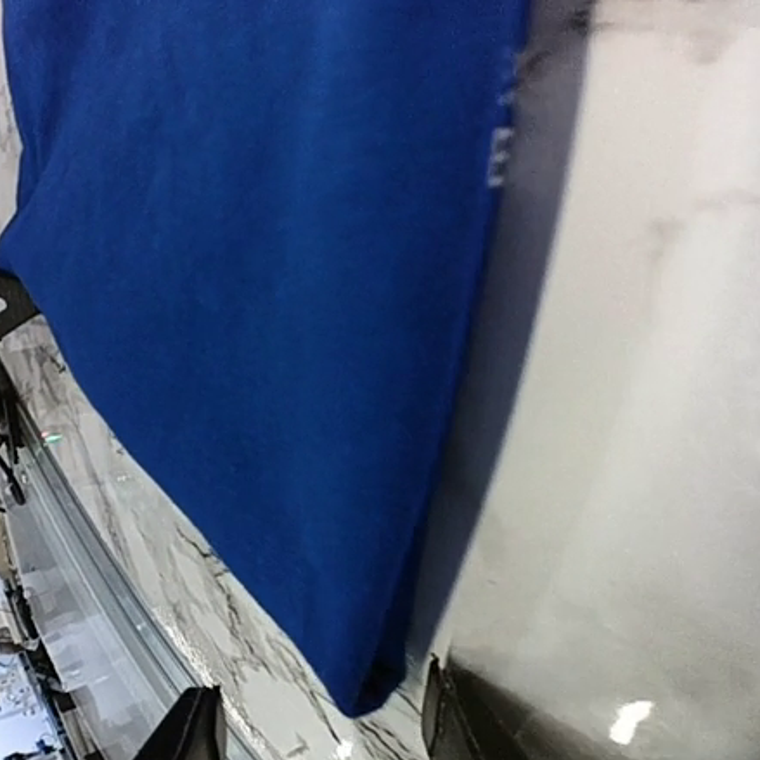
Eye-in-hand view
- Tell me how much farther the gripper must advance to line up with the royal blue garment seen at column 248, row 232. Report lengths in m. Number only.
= 0.043
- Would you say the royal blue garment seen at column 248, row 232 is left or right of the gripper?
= left
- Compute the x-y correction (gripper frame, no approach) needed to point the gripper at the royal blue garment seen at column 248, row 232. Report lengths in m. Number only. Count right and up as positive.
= -0.013, 0.071
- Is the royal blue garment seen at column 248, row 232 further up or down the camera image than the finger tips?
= up
